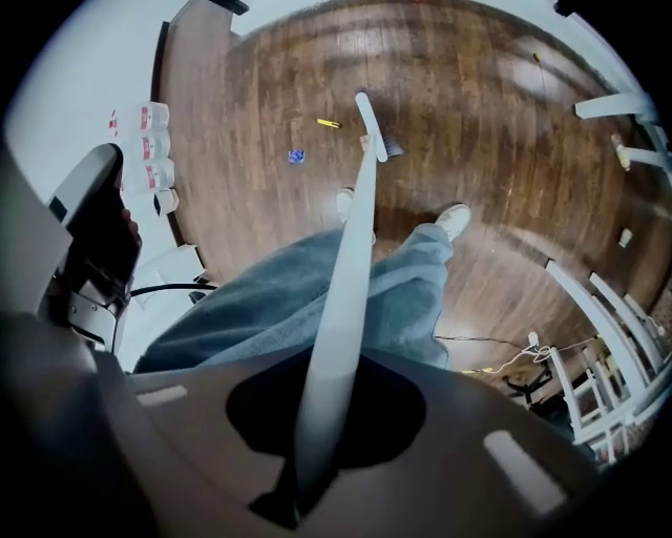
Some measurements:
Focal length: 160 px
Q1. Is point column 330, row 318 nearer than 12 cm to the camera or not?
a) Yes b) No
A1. a

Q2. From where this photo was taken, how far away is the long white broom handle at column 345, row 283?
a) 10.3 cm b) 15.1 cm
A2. a

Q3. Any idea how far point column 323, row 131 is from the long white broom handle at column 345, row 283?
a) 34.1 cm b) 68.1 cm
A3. b

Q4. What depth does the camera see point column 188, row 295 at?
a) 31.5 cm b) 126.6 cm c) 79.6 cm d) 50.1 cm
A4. b

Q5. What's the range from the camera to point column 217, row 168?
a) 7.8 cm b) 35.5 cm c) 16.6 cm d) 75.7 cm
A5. d

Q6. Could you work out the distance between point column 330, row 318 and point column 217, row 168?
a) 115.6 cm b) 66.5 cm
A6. a

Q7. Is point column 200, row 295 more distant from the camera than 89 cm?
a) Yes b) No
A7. a

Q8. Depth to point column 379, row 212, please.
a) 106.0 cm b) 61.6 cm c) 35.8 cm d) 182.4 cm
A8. b

